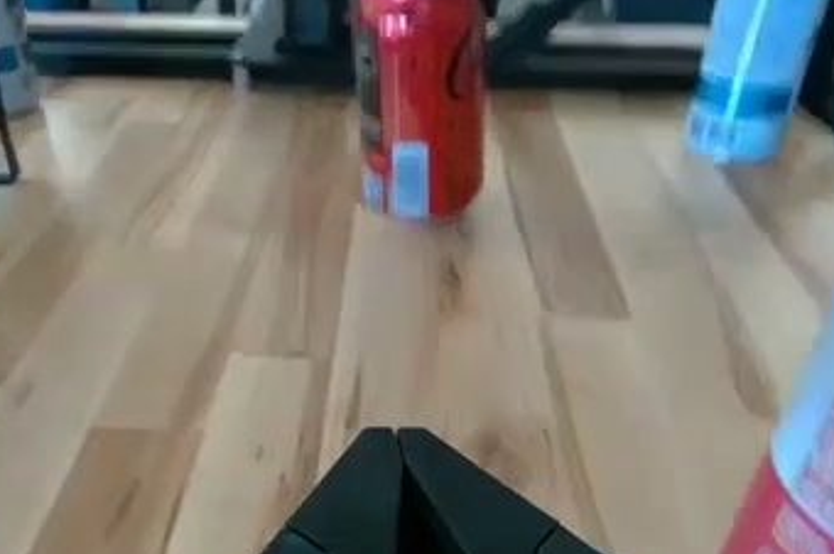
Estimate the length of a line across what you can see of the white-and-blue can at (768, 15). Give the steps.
True size ≈ 5.7 cm
Edge pixels: (717, 0), (816, 30)
Size in the image = sqrt((816 - 717)^2 + (30 - 0)^2) = 103 px
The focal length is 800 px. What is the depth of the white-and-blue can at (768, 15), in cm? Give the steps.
Depth = focal length * true size / size in the image = 800 * 5.7 / 103 = 44.3 cm
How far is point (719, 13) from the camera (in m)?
0.472
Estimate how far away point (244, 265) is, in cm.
40.1
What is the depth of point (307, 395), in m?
0.318
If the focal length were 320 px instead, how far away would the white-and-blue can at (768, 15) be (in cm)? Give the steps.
Depth = focal length * true size / size in the image = 320 * 5.7 / 103 = 17.7 cm
